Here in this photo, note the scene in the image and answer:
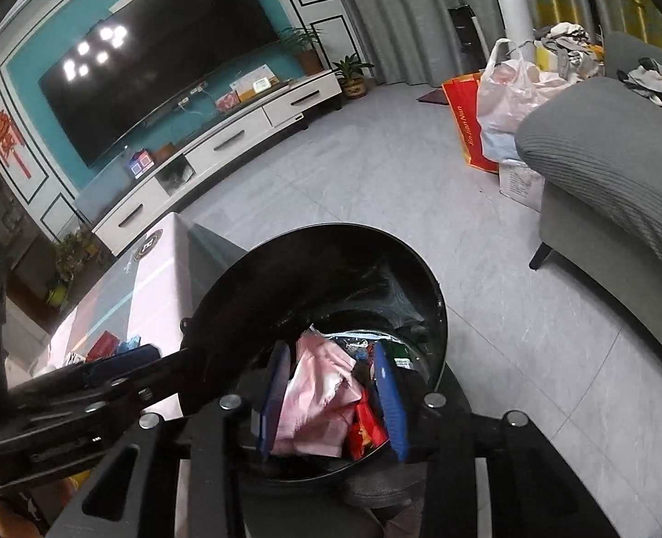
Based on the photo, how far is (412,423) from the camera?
0.231 feet

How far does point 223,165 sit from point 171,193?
0.401 m

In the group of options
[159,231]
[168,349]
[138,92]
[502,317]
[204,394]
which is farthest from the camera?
[138,92]

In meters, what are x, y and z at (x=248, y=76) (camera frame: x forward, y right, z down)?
(1.639, -0.605, -1.407)

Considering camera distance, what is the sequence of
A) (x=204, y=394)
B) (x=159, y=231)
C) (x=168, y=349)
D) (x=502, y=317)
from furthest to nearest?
(x=502, y=317) → (x=159, y=231) → (x=168, y=349) → (x=204, y=394)

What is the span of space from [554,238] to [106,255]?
225.3 cm

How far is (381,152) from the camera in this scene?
121.4cm

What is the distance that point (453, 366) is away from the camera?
0.522 metres

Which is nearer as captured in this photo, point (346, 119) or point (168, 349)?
point (168, 349)

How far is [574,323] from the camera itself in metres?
0.442

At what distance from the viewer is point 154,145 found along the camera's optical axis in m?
1.573

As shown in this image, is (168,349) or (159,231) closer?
(168,349)

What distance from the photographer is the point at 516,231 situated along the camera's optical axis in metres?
0.664

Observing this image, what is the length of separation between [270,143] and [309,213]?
3.419ft

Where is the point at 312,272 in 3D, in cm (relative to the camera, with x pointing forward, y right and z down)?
(28.8, -1.8, 0.3)

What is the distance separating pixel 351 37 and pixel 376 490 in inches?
106.13

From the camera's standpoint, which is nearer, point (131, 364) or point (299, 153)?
point (131, 364)

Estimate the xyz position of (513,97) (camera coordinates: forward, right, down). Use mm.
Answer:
(474, 433, -416)

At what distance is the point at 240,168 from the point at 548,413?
2.007 metres

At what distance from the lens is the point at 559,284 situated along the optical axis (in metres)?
0.515

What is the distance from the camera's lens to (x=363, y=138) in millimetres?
1389

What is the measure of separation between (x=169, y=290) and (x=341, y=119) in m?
1.778

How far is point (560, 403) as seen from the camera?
1.196ft
